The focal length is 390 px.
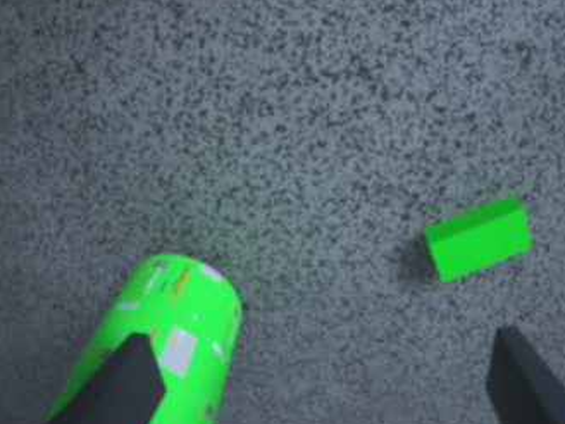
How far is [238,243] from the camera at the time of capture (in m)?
0.192

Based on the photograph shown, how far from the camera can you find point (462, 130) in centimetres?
15.0

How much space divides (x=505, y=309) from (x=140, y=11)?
240mm

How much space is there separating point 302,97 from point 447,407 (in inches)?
9.33

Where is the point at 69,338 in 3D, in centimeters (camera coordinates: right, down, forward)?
(-16.2, 9.3, 25.6)

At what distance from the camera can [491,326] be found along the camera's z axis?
20.1cm

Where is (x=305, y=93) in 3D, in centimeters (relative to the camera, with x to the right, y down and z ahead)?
(0.9, -4.8, 15.3)

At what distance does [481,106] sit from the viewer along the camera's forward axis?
0.144m

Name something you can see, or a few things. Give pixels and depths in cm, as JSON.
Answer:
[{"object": "block", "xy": [479, 236], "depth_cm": 15.8}, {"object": "can", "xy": [192, 369], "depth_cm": 14.6}]

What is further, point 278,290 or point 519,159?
point 278,290

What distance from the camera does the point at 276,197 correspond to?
0.582 feet

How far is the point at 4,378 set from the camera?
320 millimetres

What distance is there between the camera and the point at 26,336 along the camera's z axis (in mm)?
268

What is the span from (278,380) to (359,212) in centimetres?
13.4

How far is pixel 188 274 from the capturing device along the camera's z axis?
184 mm

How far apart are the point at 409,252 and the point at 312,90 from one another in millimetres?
90
